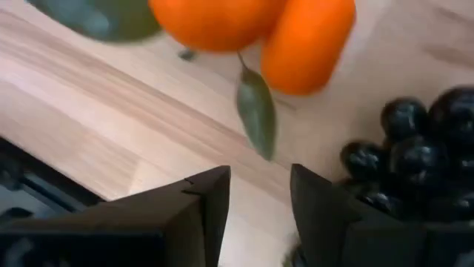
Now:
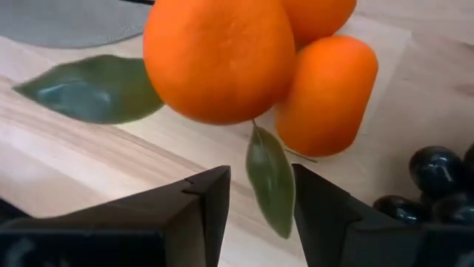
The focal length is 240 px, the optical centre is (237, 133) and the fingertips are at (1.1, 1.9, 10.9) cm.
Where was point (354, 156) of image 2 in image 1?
[331, 102]
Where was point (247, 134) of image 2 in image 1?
[235, 77]
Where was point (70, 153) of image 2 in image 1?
[65, 90]
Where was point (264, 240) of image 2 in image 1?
[256, 187]
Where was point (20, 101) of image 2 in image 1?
[16, 34]
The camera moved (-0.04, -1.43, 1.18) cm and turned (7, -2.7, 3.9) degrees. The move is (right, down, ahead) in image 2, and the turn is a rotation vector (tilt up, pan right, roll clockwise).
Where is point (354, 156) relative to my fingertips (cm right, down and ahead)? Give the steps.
Match in image 1: (331, 102)
Lens distortion: small
Without the rotation = (331, 102) rotated by (-7, 2.7, -3.9) degrees = (342, 124)
Disparity in y = 124 - 156 = -32 px
Pixels from centre = 124 - 133 = -9 px
Depth = (focal length · move down - pixels from centre · move ahead) / disparity = (240 · (-1.43) - (-9) · 1.18) / (-32) = (-343.2 - (-10.62)) / (-32) = -332.58 / (-32) = 10.4 cm
Right of the camera = (x - centre x) · depth / focal length = (354 - 237) · 10.4 / 240 = 5.1 cm
Down from the camera = (y - centre y) · depth / focal length = (156 - 133) · 10.4 / 240 = 1.0 cm
Offset = (right, down, depth) - fingertips = (5.1, 1.0, 10.4) - (1.1, 1.9, 10.9) = (4.0, -0.9, -0.5) cm
If I closed now, would that point be between the fingertips? maybe
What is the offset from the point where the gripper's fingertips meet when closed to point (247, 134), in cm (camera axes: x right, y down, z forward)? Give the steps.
Match in image 1: (235, 77)
Lens distortion: small
Without the rotation = (235, 77) rotated by (-7, 2.7, -3.9) degrees = (244, 107)
Disparity in y = 107 - 134 = -27 px
Pixels from centre = 107 - 133 = -26 px
Depth = (focal length · move down - pixels from centre · move ahead) / disparity = (240 · (-1.43) - (-26) · 1.18) / (-27) = (-343.2 - (-30.68)) / (-27) = -312.52 / (-27) = 11.6 cm
Right of the camera = (x - centre x) · depth / focal length = (247 - 237) · 11.6 / 240 = 0.5 cm
Down from the camera = (y - centre y) · depth / focal length = (134 - 133) · 11.6 / 240 = 0.0 cm
Offset = (right, down, depth) - fingertips = (0.5, 0.0, 11.6) - (1.1, 1.9, 10.9) = (-0.6, -1.9, 0.7) cm
If I closed now, would that point be between the fingertips? maybe
